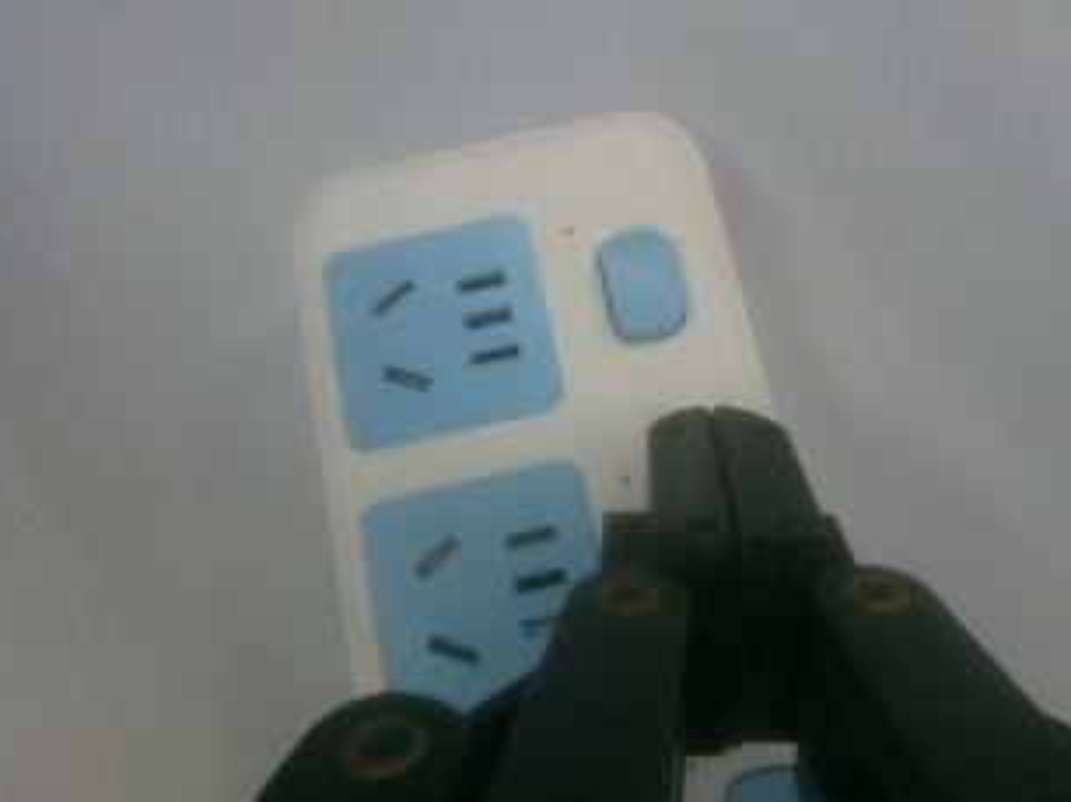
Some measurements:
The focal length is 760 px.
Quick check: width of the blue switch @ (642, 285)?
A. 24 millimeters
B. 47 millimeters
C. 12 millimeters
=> C. 12 millimeters
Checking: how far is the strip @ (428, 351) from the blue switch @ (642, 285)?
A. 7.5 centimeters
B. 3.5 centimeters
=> B. 3.5 centimeters
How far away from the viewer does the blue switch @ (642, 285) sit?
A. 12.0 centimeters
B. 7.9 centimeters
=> A. 12.0 centimeters
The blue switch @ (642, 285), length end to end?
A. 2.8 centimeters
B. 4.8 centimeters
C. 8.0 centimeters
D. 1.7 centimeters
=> D. 1.7 centimeters
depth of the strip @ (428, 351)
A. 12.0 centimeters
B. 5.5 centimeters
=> A. 12.0 centimeters
